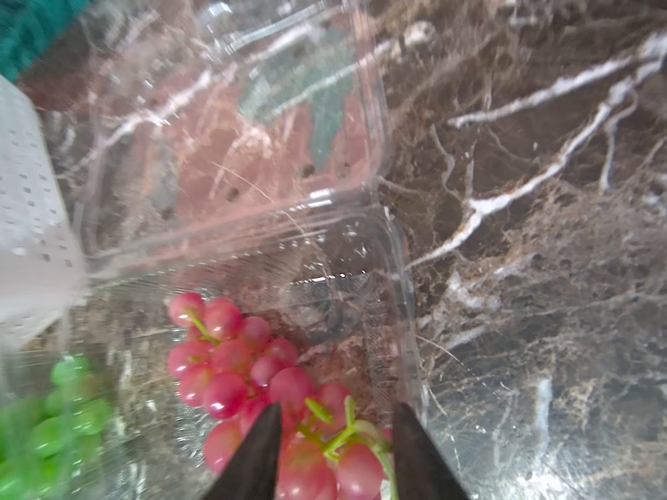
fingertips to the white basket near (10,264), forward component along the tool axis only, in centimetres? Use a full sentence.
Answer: The remaining forward travel before the fingers are even with the white basket near (10,264) is 7.9 centimetres.
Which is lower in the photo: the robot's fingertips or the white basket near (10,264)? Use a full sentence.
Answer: The robot's fingertips are lower in the photo.
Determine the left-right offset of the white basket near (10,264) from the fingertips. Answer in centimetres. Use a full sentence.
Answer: The TCP must translate sideways to align with the white basket near (10,264), by 18.9 centimetres to the left.
